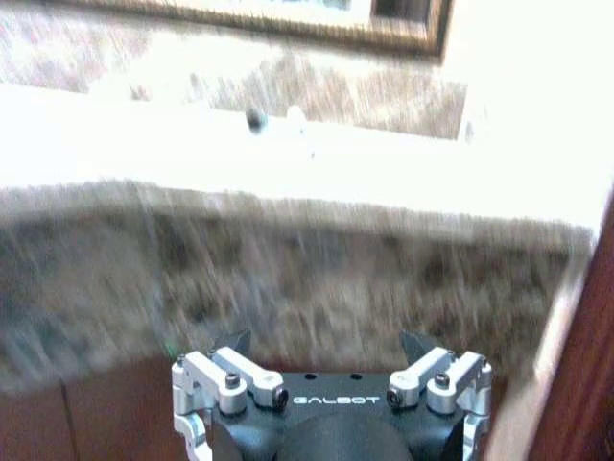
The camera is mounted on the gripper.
**Question:** Depth reading at the spot at pixel (425, 38)?
[a] 413 millimetres
[b] 260 millimetres
[c] 656 millimetres
[d] 164 millimetres
**Answer:** [c] 656 millimetres

**Question:** Give the depth of the spot at pixel (365, 112) relative to the camera.
[a] 704 millimetres
[b] 1194 millimetres
**Answer:** [a] 704 millimetres

**Question:** How far off is the spot at pixel (315, 84) from whoever took this picture?
[a] 693 millimetres
[b] 483 millimetres
**Answer:** [a] 693 millimetres

**Question:** Taking 1100 millimetres as the threshold, is the spot at pixel (161, 82) beyond it from the camera?
[a] No
[b] Yes
**Answer:** [a] No

**Question:** Estimate depth: the spot at pixel (119, 47).
[a] 1281 millimetres
[b] 671 millimetres
**Answer:** [b] 671 millimetres

**Question:** the depth at the spot at pixel (398, 20)?
[a] 367 millimetres
[b] 204 millimetres
[c] 1181 millimetres
[d] 658 millimetres
**Answer:** [d] 658 millimetres

**Question:** depth from camera for the spot at pixel (281, 98)
[a] 3220 millimetres
[b] 1503 millimetres
[c] 327 millimetres
[d] 701 millimetres
**Answer:** [d] 701 millimetres

**Question:** Measure the spot at pixel (315, 84) to the spot at pixel (425, 38), straight line.
[a] 85 millimetres
[b] 171 millimetres
[c] 120 millimetres
[d] 243 millimetres
**Answer:** [d] 243 millimetres

